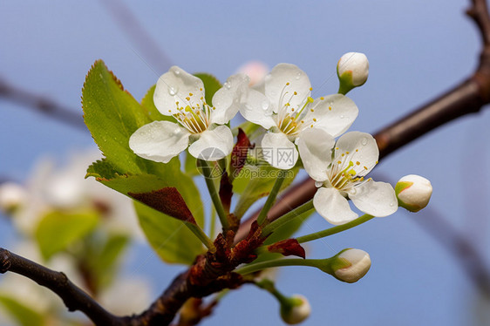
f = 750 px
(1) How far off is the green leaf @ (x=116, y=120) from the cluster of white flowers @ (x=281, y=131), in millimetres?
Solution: Straight line: 34 millimetres.
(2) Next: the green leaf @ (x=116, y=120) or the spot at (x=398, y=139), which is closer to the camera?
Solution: The nearer one is the green leaf @ (x=116, y=120).
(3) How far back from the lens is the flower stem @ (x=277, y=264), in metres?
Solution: Roughly 0.157 metres.
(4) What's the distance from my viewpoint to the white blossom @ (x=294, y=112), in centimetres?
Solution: The camera is 15.6 centimetres from the white blossom @ (x=294, y=112).
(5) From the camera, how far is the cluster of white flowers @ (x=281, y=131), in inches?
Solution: Somewhere near 6.0 inches.
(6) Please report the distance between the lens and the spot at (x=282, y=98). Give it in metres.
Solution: It's about 0.156 metres away.
